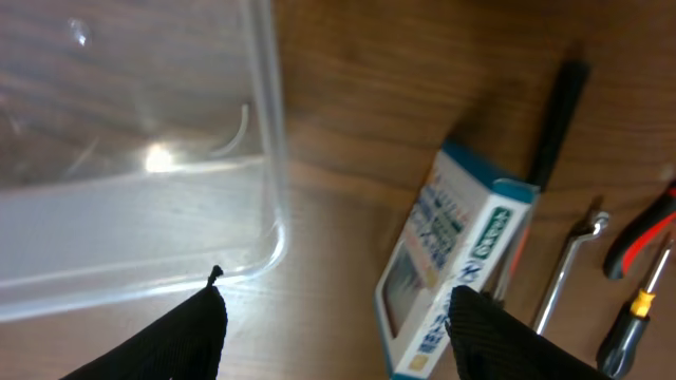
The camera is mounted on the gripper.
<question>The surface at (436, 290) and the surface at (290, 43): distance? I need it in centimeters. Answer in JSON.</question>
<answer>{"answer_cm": 15.3}</answer>
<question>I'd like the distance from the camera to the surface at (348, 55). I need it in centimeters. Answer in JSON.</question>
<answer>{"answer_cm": 19.4}</answer>
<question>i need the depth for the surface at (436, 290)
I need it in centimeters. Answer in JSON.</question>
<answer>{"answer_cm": 17.4}</answer>
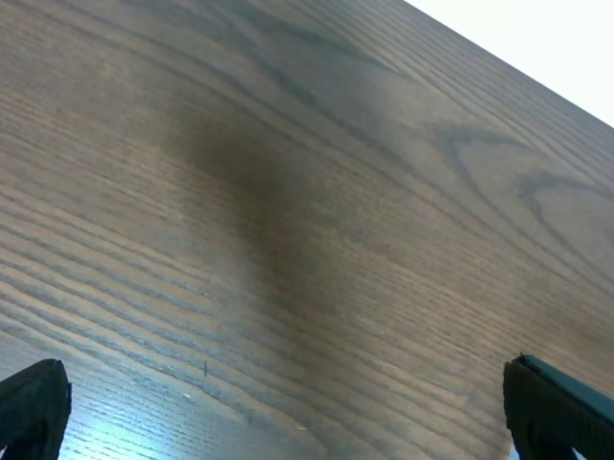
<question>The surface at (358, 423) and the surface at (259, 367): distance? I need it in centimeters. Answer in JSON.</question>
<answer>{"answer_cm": 8.3}</answer>
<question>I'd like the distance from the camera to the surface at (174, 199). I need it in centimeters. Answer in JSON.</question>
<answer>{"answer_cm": 27.9}</answer>
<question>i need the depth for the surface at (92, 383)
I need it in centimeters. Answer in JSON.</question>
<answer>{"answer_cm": 25.1}</answer>
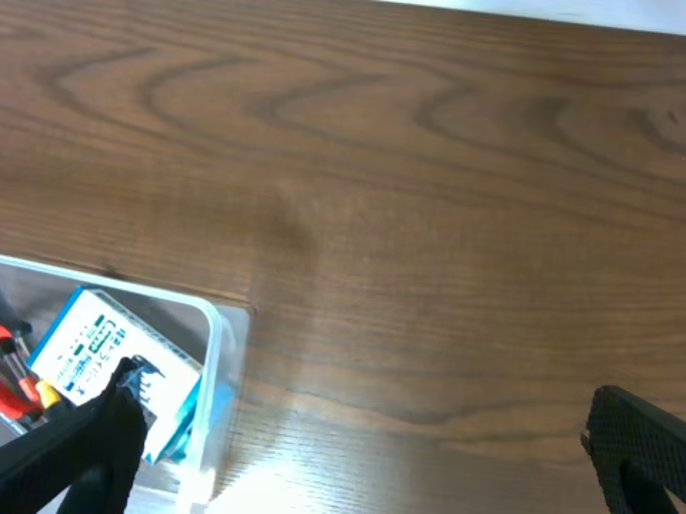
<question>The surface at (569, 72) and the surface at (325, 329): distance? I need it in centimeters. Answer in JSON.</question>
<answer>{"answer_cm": 28.6}</answer>
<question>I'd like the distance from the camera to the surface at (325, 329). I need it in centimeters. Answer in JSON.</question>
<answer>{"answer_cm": 37.4}</answer>
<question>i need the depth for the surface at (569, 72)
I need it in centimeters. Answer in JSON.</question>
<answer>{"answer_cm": 36.4}</answer>
